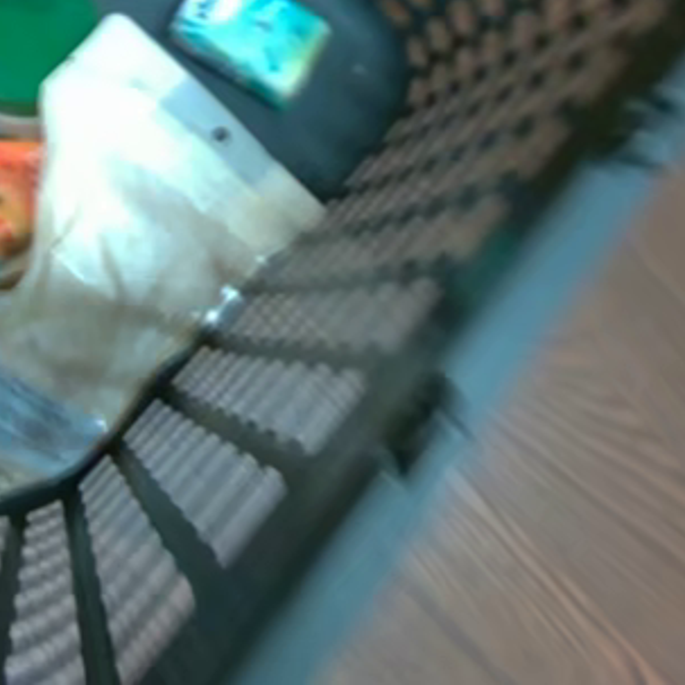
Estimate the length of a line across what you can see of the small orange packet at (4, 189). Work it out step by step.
Actual span ≈ 5.6 cm
Endpoints: (4, 141), (4, 258)
Apparent span = 258 - 141 = 117 px
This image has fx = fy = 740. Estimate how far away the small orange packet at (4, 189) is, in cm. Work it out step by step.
Distance = focal length · actual span / apparent span = 740 · 5.6 / 117 = 35.4 cm
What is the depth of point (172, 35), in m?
0.410
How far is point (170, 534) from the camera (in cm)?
22.1
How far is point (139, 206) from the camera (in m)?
0.341
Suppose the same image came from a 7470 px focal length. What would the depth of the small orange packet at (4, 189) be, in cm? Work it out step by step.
Distance = focal length · actual span / apparent span = 7470 · 5.6 / 117 = 357.5 cm
